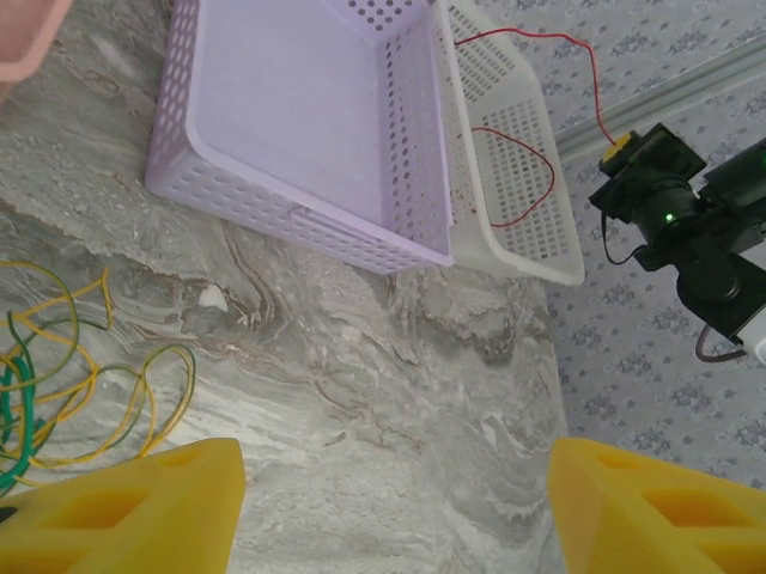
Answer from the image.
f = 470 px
Which side would I find the purple basket seen at [299, 109] on relative to my fingers, left or right? Answer in JSON. -> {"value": "left"}
Tell me how much farther the gripper must advance to line up with the purple basket seen at [299, 109]. Report lengths in mm. Answer in JSON. -> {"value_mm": 403}
From the hand camera, give the purple basket seen at [299, 109]'s vertical offset from the gripper centerline. Report lengths in mm. Answer in JSON. Positive means down. -> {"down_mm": -33}
